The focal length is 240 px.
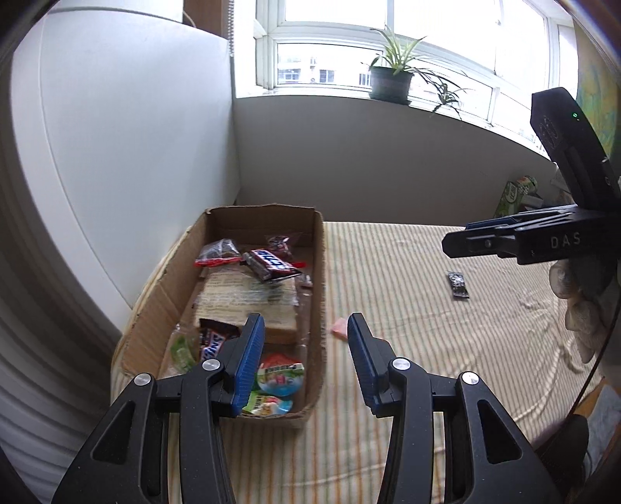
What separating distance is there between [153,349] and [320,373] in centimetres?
16.5

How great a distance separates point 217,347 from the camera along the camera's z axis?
0.599ft

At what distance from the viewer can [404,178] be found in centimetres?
75.9

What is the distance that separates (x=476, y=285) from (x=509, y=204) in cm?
81.8

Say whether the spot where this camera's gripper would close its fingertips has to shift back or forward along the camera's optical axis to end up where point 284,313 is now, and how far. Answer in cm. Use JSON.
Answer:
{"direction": "forward", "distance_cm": 8.7}

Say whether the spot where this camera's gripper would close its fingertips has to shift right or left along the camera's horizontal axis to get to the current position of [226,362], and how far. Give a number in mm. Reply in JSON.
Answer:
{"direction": "left", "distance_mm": 29}

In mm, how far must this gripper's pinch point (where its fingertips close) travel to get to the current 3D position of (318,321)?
73

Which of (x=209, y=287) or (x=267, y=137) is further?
(x=267, y=137)

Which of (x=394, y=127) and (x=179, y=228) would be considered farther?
(x=394, y=127)

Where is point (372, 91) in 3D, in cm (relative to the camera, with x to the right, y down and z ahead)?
(21.6, -54.2, 62.3)

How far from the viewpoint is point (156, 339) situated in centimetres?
19.7

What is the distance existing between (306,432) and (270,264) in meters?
0.163

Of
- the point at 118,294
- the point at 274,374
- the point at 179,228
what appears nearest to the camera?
the point at 274,374

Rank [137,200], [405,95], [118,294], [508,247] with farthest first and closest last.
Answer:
[405,95]
[137,200]
[118,294]
[508,247]

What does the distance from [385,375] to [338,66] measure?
5.078 feet

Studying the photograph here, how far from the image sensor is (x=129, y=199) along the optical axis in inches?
9.14

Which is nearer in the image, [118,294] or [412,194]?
[118,294]

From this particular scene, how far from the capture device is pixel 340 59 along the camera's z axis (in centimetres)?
104.1

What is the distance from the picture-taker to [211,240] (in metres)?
0.331

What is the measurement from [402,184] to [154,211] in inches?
30.26

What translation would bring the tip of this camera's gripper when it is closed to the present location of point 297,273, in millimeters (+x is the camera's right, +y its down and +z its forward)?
(-9, -19, 100)

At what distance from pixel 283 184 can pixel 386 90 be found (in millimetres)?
473

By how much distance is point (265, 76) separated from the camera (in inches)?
41.50

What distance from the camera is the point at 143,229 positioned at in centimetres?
26.8

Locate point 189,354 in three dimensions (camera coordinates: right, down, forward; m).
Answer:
(-0.115, 0.097, 0.203)

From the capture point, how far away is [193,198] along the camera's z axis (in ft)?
1.412

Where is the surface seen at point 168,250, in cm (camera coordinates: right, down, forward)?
(-22.2, -1.1, 34.1)
